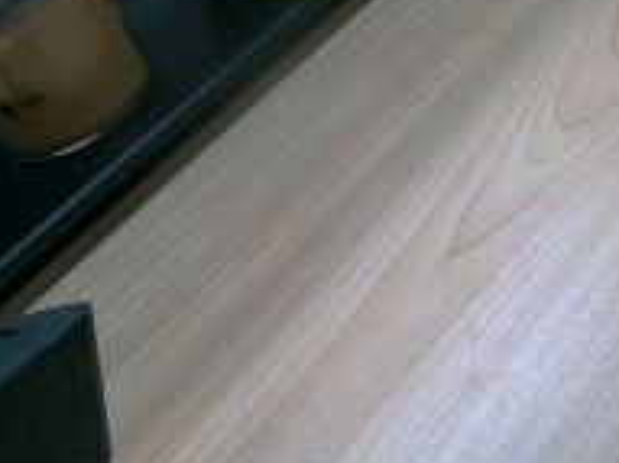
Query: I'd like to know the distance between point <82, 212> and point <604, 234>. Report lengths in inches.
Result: 4.7in
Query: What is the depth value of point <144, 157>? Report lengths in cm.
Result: 18.4cm
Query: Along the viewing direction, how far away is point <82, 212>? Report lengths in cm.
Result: 17.5cm
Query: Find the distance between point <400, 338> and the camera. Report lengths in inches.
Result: 4.9in
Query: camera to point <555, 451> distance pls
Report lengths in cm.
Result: 9.8cm
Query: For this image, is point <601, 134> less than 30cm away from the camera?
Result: yep
